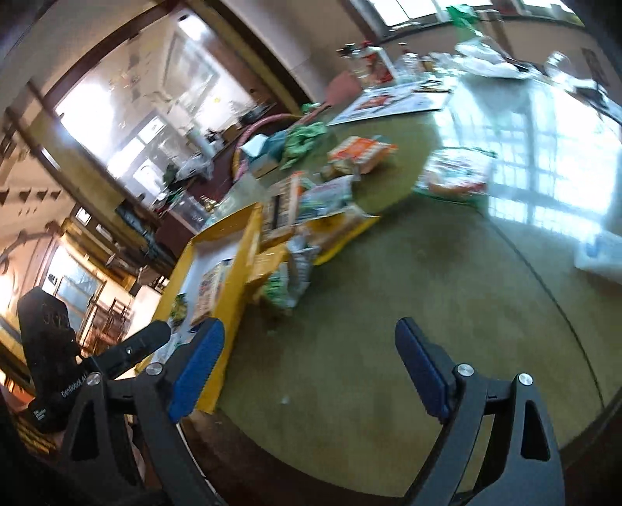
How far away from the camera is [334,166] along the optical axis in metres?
0.329

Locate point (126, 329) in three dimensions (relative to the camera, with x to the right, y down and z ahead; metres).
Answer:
(-3.456, 1.378, 3.428)

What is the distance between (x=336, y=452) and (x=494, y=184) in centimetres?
32.8

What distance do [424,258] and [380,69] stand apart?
2.513 feet

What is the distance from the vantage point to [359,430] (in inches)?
6.38

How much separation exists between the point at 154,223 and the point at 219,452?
1494 mm

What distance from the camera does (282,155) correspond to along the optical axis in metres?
0.583

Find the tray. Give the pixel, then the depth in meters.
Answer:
(238, 268), 0.304 meters

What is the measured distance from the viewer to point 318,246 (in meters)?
0.253

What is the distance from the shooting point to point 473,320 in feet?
0.527

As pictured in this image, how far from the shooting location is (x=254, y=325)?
31.5 centimetres

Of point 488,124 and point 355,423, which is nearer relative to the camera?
point 355,423

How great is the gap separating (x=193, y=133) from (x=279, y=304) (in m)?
1.554

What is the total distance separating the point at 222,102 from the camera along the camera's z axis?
1.430 m

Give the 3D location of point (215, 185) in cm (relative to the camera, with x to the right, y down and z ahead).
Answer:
(-61.2, -46.7, 143.6)

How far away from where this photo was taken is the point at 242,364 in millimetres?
285

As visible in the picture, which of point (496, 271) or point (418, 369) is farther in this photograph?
point (496, 271)

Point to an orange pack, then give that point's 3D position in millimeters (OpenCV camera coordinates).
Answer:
(361,152), at (81, -159, 335)

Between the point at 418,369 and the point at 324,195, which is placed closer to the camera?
the point at 418,369
